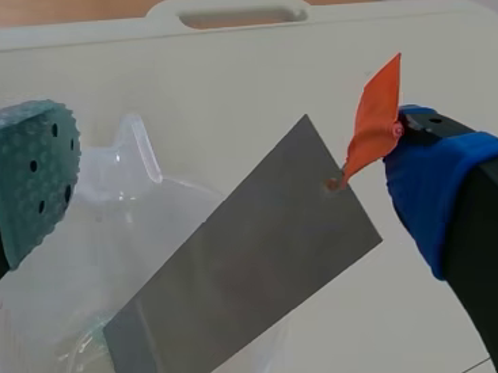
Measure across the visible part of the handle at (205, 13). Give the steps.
True size ≈ 12.4 cm
Endpoints: (145, 16), (308, 8)
Apparent size = √((308 - 145)² + (16 - 8)²) = 163 px
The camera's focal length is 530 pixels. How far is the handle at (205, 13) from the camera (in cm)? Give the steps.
Distance = focal length · true size / apparent size = 530 · 12.4 / 163 = 40.3 cm
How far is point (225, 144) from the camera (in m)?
0.319
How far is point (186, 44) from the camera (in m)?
0.349
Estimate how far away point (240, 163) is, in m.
0.315
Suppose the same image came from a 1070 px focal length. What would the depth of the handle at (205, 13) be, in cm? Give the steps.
Distance = focal length · true size / apparent size = 1070 · 12.4 / 163 = 81.4 cm
